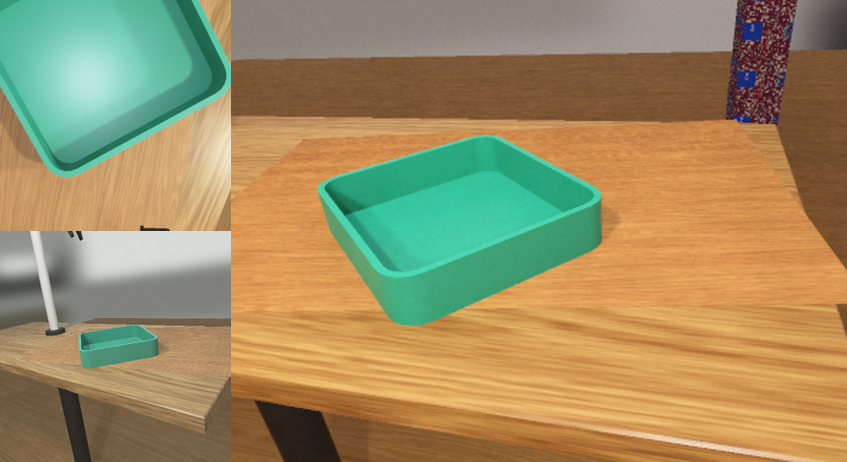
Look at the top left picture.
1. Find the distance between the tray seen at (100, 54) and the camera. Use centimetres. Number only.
40.8
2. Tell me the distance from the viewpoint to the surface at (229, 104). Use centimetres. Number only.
43.0
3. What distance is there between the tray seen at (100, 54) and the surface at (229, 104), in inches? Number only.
6.5
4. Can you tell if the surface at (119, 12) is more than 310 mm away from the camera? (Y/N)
Y.
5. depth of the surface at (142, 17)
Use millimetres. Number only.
410
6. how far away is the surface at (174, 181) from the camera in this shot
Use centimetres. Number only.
43.0
